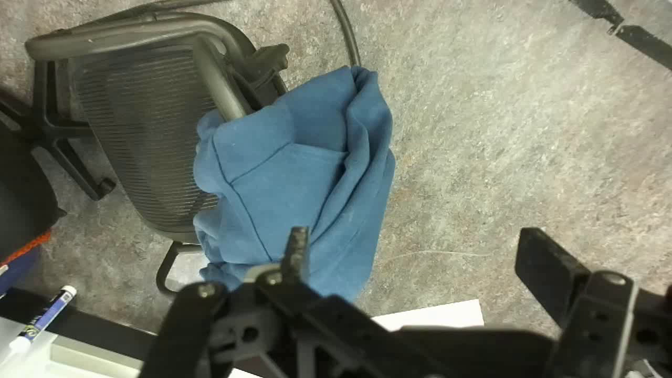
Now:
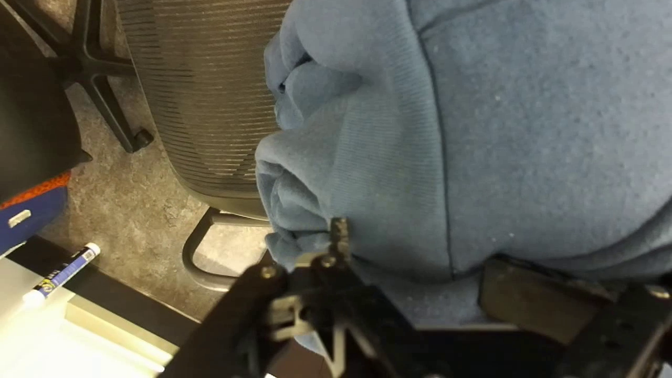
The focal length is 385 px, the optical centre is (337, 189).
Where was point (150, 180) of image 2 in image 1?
[117, 221]
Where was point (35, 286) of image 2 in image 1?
[20, 333]
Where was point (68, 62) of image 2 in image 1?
[32, 132]
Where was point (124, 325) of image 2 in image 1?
[109, 356]
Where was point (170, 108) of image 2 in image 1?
[131, 168]
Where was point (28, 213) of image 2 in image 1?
[6, 267]
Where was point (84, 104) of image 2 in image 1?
[48, 162]
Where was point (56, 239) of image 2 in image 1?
[32, 287]
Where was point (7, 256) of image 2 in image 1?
out of view
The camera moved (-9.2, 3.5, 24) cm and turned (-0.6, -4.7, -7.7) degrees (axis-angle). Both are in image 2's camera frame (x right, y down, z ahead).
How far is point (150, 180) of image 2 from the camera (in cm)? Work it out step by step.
Match in image 1: (117, 221)
Lens distortion: small
With the camera's turn undone = (117, 221) rotated by (0.6, 4.7, 7.7) degrees = (155, 189)
Disparity in y = 189 - 180 = 9 px, too small to triangulate
Estimated depth: about 145.7 cm
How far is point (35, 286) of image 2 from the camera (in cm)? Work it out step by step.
Match in image 1: (20, 333)
Lens distortion: small
With the camera's turn undone = (20, 333) rotated by (0.6, 4.7, 7.7) degrees = (56, 281)
Disparity in x = 56 - 35 = 21 px
Pixels from centre = 56 - 337 = -281 px
Depth = (focal length * move right - pixels from centre * move ahead) / disparity = (385 * (-9.2) - (-281) * 24) / 21 = (-3542 - (-6744)) / 21 = 3202 / 21 = 152.5 cm
